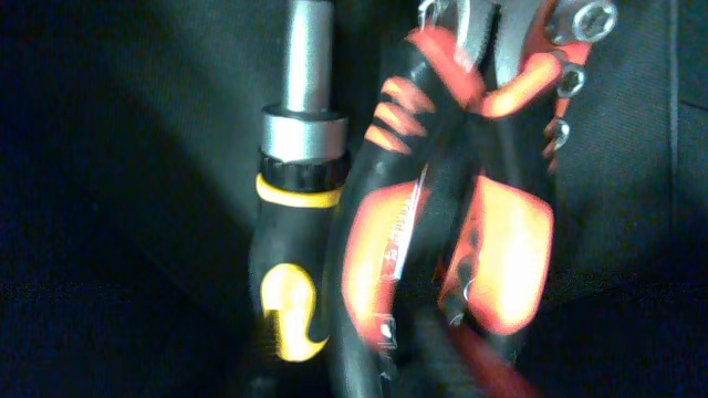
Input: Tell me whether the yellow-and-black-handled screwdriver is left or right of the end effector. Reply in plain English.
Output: To grasp the yellow-and-black-handled screwdriver, the jaws have to slide left.
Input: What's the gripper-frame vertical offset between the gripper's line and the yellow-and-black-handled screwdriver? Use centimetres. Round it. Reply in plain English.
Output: To bring the jaws onto the yellow-and-black-handled screwdriver vertically in the wrist view, the gripper should travel 5 centimeters up.
